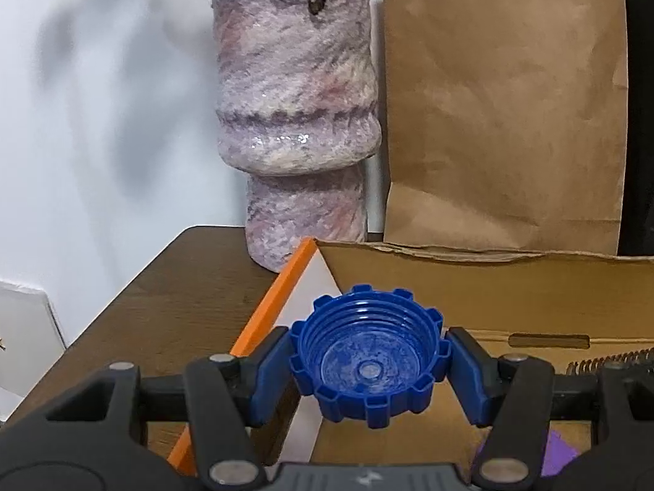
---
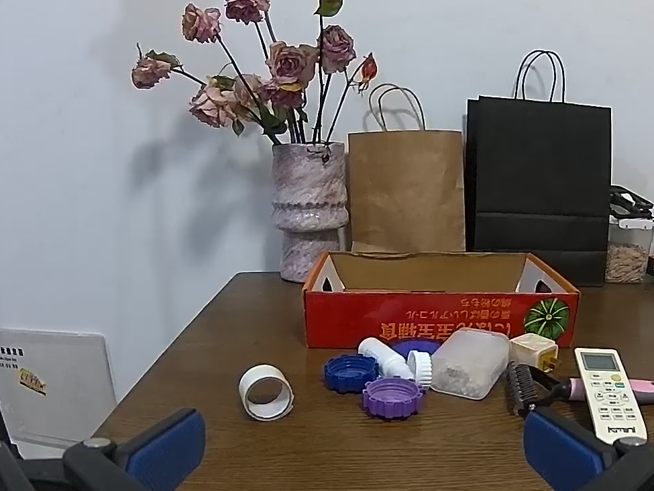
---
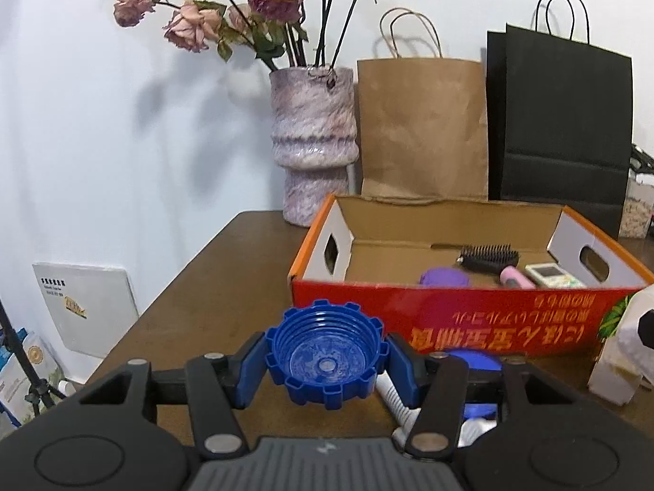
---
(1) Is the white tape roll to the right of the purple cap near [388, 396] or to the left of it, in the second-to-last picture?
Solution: Left.
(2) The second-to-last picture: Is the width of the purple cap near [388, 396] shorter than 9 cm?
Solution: Yes.
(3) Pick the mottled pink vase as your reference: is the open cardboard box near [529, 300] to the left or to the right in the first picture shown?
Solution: Right.
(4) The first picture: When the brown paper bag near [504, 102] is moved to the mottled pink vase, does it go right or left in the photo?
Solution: Left.
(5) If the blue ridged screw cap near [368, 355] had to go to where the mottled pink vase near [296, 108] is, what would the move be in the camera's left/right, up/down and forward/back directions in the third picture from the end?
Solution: 5.0 cm to the left, 12.2 cm up and 16.3 cm forward.
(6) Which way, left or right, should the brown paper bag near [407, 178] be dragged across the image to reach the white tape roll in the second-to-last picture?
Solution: Left.
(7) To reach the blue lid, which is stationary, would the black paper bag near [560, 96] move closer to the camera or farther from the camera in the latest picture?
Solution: Closer.
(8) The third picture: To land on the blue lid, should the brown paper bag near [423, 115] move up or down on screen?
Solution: Down.
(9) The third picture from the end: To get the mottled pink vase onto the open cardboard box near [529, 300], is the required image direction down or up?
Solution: Down.
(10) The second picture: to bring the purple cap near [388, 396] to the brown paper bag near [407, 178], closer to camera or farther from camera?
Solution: Farther.
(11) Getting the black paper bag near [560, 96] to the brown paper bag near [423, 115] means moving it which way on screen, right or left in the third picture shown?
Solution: Left.
